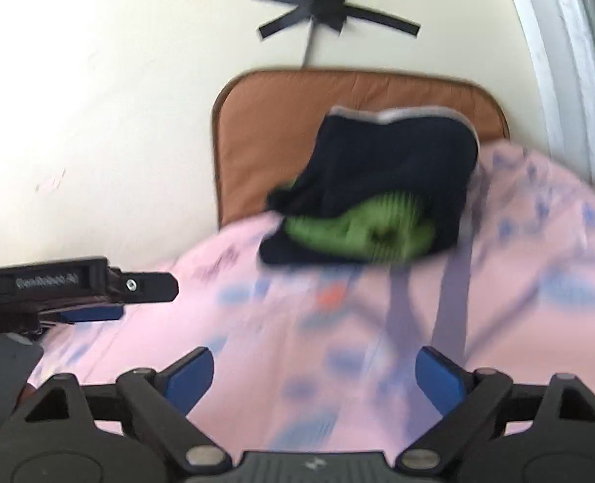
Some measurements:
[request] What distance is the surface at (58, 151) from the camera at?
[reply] 0.480 meters
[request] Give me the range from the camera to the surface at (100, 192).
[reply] 0.495 meters
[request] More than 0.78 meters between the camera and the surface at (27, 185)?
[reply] No
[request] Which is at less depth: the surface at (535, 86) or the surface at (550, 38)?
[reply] The surface at (550, 38)
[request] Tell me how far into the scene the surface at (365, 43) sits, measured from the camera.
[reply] 0.383 meters
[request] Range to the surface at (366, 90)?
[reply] 0.400 meters
